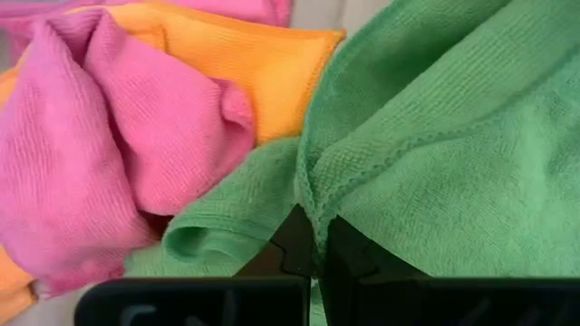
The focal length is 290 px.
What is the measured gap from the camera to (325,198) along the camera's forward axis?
9.8 cm

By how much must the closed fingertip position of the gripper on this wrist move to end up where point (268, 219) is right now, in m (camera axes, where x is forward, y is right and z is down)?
(0.007, -0.018, 0.003)

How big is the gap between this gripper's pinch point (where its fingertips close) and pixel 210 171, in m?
0.054

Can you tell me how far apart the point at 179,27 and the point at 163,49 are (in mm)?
15

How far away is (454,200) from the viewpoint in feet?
0.444

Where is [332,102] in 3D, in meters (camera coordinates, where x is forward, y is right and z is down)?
(0.121, 0.018, -0.025)

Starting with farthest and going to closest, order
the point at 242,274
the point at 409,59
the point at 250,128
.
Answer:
the point at 250,128 > the point at 409,59 > the point at 242,274

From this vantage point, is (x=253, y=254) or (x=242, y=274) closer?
(x=242, y=274)

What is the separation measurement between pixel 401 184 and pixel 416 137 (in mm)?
29

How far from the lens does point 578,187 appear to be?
0.515ft

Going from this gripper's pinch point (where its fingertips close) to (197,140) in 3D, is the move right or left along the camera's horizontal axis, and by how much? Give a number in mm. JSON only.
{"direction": "left", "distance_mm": 53}

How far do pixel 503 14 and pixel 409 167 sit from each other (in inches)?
2.49

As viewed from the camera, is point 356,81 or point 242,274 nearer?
point 242,274

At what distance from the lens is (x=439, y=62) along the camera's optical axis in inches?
4.12

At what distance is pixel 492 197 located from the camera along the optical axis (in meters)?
0.140

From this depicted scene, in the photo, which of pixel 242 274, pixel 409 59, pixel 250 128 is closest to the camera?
pixel 242 274

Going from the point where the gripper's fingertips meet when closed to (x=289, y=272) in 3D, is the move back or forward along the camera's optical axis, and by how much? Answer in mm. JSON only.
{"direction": "back", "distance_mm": 50}

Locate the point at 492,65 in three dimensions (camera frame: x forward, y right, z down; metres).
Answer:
(0.099, 0.069, -0.034)

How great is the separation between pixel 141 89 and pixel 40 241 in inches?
3.36

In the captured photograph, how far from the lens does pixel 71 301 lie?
0.163 metres

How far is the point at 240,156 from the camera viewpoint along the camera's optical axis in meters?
0.142

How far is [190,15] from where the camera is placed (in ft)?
0.534

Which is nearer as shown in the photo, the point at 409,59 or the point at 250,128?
the point at 409,59

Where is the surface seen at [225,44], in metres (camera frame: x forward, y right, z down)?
(0.168, -0.036, -0.068)

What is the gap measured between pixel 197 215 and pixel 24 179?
0.090 meters

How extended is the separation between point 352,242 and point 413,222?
7.0cm

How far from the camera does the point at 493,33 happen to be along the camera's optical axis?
0.329ft
